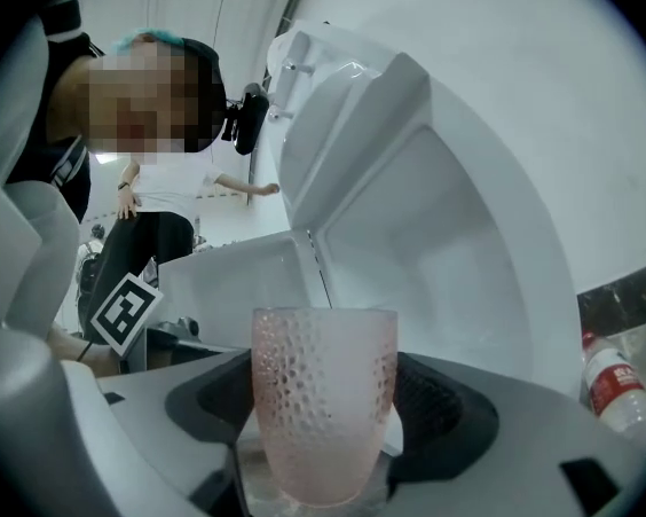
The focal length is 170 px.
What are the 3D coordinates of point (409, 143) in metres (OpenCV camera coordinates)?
(0.083, -0.113, 0.141)

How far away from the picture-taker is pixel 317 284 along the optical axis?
0.963 feet

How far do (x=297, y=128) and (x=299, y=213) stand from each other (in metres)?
0.129

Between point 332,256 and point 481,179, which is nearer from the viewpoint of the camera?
point 481,179

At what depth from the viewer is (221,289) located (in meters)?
0.295

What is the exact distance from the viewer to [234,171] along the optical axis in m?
2.620

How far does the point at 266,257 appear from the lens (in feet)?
1.039

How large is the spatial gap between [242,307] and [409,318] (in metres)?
0.323

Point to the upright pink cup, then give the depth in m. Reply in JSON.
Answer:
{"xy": [323, 404], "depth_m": 0.057}

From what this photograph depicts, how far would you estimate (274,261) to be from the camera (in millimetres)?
319

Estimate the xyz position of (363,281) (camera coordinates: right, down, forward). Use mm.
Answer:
(73, 41, 303)

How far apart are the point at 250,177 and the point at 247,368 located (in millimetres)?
3169

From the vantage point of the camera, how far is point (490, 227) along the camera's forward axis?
18.5 cm

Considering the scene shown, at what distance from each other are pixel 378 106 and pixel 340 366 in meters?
0.203

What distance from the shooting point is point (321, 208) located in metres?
0.275

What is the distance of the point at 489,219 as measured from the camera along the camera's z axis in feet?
0.607

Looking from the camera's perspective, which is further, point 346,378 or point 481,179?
point 481,179
